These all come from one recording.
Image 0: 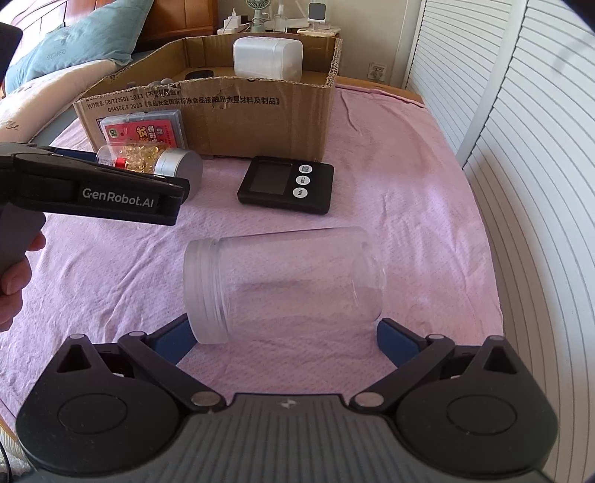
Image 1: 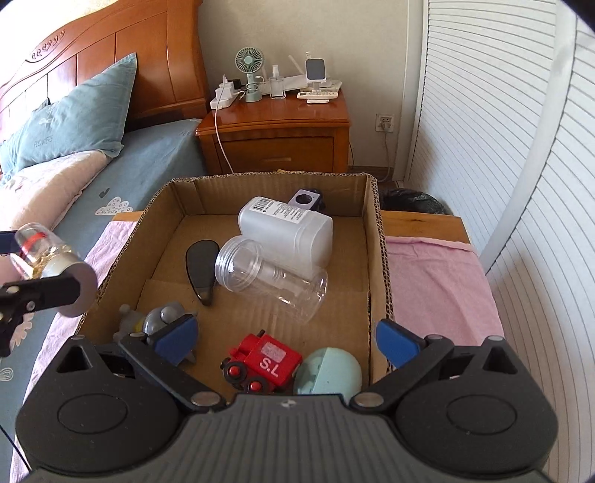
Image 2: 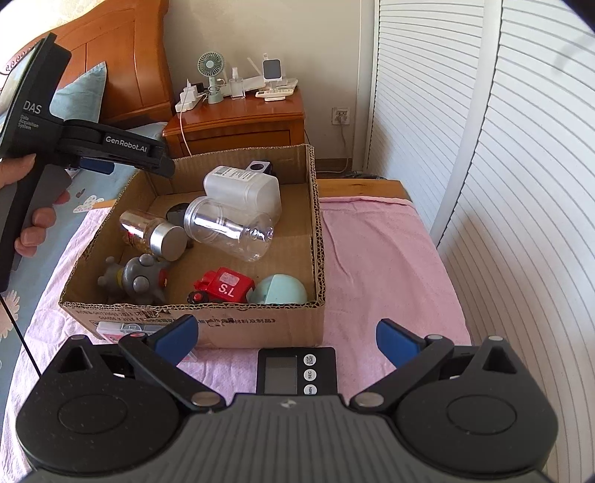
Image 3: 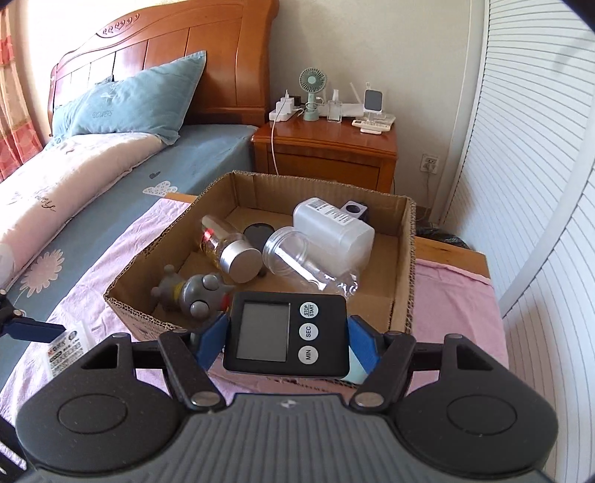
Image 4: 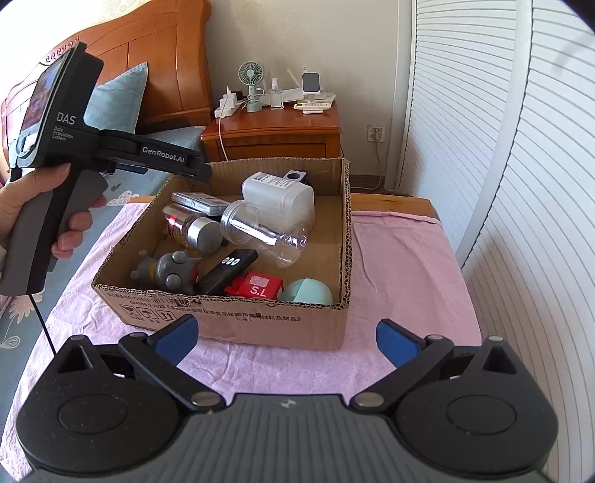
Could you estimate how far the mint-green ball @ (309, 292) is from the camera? 25.6 centimetres
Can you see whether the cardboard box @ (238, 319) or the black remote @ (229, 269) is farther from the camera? the black remote
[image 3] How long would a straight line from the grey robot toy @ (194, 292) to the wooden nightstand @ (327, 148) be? 70.9 centimetres
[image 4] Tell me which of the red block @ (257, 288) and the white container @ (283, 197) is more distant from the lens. the white container
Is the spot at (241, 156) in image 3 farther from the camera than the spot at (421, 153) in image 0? yes
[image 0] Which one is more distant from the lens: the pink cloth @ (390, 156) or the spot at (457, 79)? the spot at (457, 79)
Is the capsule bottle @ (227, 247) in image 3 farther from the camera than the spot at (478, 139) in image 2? no
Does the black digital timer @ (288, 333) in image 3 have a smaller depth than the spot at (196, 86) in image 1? yes
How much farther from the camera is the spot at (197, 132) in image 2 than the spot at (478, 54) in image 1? 38.1 centimetres
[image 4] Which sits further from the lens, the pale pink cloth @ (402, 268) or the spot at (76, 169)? the pale pink cloth @ (402, 268)
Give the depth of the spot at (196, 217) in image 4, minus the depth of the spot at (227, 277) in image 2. 5.9 centimetres
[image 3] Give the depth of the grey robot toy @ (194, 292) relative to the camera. 24.0 centimetres
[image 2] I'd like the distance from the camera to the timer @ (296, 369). 22.4 centimetres
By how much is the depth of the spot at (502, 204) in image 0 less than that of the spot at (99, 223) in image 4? 21.7 centimetres
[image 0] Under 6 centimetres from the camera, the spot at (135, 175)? no
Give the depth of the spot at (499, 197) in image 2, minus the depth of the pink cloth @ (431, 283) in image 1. 9.2 centimetres
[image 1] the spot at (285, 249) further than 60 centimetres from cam no
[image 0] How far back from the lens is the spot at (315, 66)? 34.8 centimetres
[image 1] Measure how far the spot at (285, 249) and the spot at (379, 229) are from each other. 8.3 centimetres
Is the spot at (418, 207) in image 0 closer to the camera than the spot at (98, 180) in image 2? yes
